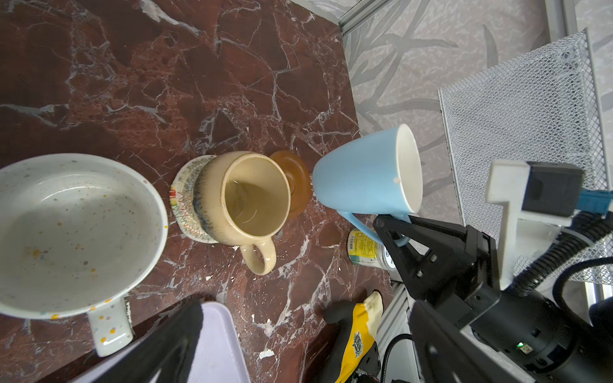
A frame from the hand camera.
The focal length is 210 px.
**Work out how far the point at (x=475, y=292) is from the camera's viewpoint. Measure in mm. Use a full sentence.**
Seen from the camera, the point at (x=475, y=292) lies at a depth of 156 mm.

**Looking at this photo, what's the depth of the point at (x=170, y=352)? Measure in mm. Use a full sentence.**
The estimated depth of the point at (x=170, y=352) from the camera is 74 mm.

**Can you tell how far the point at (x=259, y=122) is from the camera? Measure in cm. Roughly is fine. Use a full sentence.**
The point at (x=259, y=122) has a depth from the camera of 35 cm.

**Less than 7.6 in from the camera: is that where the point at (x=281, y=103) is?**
no

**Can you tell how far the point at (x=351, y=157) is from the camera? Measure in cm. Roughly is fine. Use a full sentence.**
The point at (x=351, y=157) lies at roughly 22 cm from the camera.

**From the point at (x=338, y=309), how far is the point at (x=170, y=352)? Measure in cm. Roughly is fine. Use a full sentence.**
A straight line from the point at (x=338, y=309) to the point at (x=170, y=352) would be 39 cm long.

